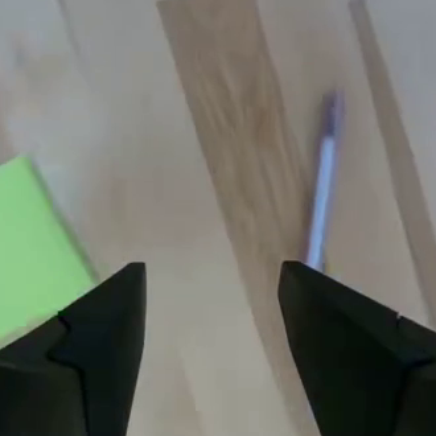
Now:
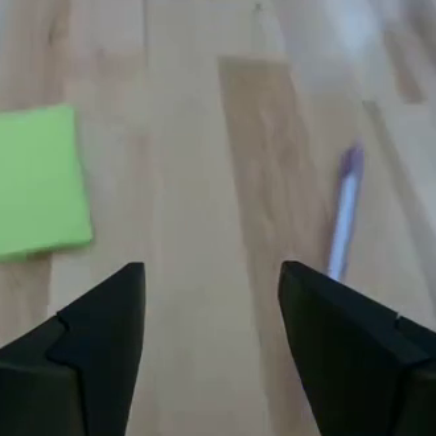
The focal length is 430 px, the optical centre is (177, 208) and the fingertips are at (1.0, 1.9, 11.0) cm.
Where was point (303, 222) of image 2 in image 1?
[284, 204]
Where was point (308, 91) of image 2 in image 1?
[276, 15]
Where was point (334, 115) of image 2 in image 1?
[311, 43]
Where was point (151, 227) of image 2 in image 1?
[143, 252]
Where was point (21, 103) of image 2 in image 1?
out of view
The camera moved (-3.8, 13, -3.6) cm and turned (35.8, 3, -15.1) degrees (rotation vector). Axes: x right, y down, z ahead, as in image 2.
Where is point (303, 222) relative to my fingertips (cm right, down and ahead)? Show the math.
In image 1: (284, 204)
Lens distortion: small
With the camera's turn undone = (284, 204) rotated by (-35.8, -3, 15.1) degrees = (238, 542)
Parallax in y = 542 - 222 = 320 px
Pixels from centre = 542 - 208 = 334 px
Depth = (focal length * move down - pixels from centre * move ahead) / parallax = (430 * 13 - 334 * (-3.6)) / 320 = (5590 - (-1202.4)) / 320 = 6792.4 / 320 = 21.2 cm
Right of the camera = (x - centre x) * depth / focal length = (303 - 177) * 21.2 / 430 = 6.2 cm
Down from the camera = (y - centre y) * depth / focal length = (222 - 208) * 21.2 / 430 = 0.7 cm
Offset = (right, down, depth) - fingertips = (6.2, 0.7, 21.2) - (1.0, 1.9, 11.0) = (5.2, -1.2, 10.2) cm
If I closed now, would that point be between the fingertips? no
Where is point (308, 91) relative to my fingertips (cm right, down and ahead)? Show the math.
In image 1: (276, 15)
Lens distortion: small
With the camera's turn undone = (276, 15) rotated by (-35.8, -3, 15.1) degrees = (256, 321)
Parallax in y = 321 - 91 = 230 px
Pixels from centre = 321 - 208 = 113 px
Depth = (focal length * move down - pixels from centre * move ahead) / parallax = (430 * 13 - 113 * (-3.6)) / 230 = (5590 - (-406.8)) / 230 = 5996.8 / 230 = 26.1 cm
Right of the camera = (x - centre x) * depth / focal length = (308 - 177) * 26.1 / 430 = 8.0 cm
Down from the camera = (y - centre y) * depth / focal length = (91 - 208) * 26.1 / 430 = -7.1 cm
Offset = (right, down, depth) - fingertips = (8.0, -7.1, 26.1) - (1.0, 1.9, 11.0) = (7.0, -9.0, 15.1) cm
If I closed now, would that point be between the fingertips? no
